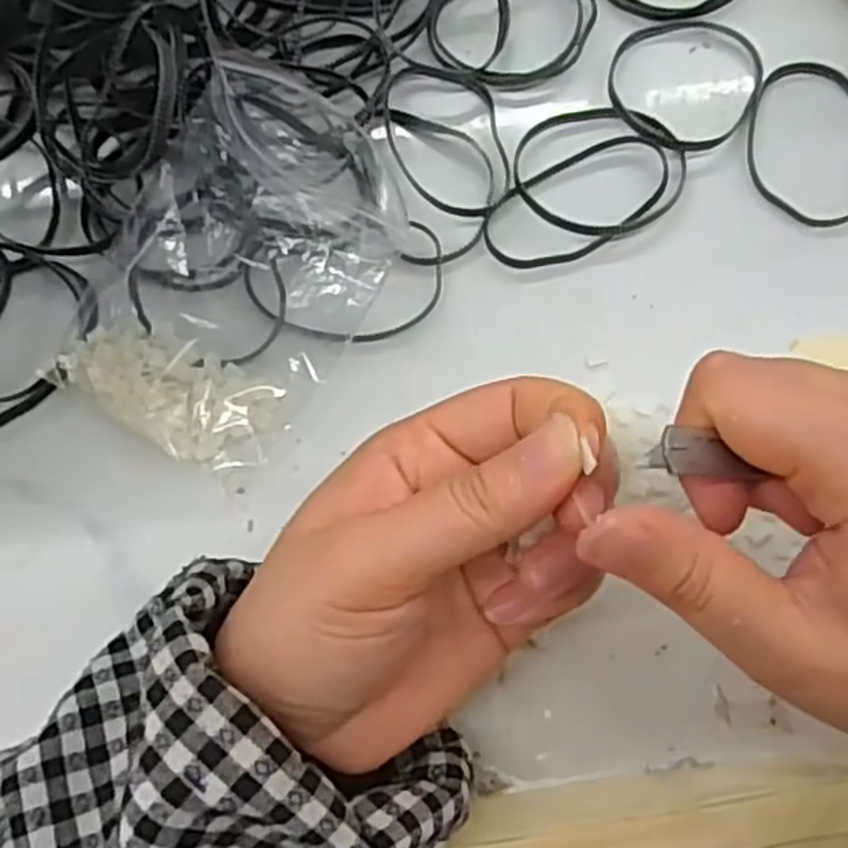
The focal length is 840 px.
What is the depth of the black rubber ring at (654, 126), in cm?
32.1
